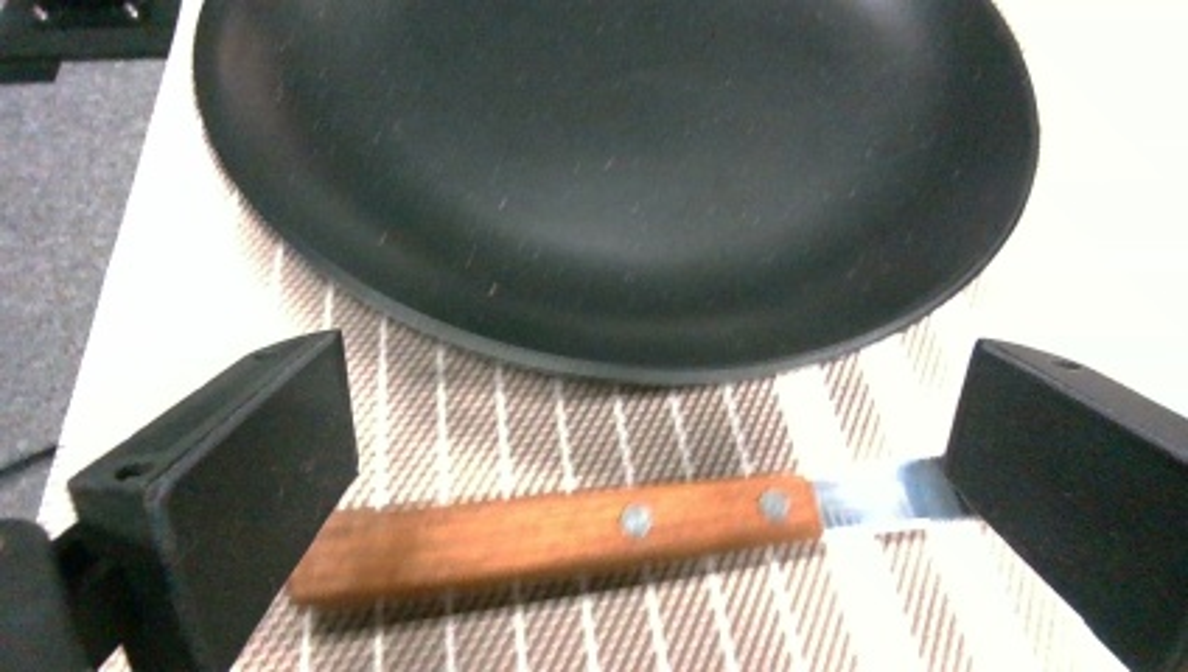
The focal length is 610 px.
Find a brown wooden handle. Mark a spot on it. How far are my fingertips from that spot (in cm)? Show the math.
Where the fingertips would meet: at (645, 376), depth ≈ 11.4 cm
Brown wooden handle: at (385, 553), depth ≈ 10.7 cm
Forward = object depth - fingertip depth = 10.7 - 11.4 = -0.7 cm
Right of the fingertips ≈ -4.7 cm
Down from the fingertips ≈ 3.1 cm
Distance = √(forward² + right² + down²) = √((-0.7)² + (-4.7)² + 3.1²) = 5.7 cm
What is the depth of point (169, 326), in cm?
13.7
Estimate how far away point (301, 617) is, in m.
0.112
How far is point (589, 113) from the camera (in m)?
0.174
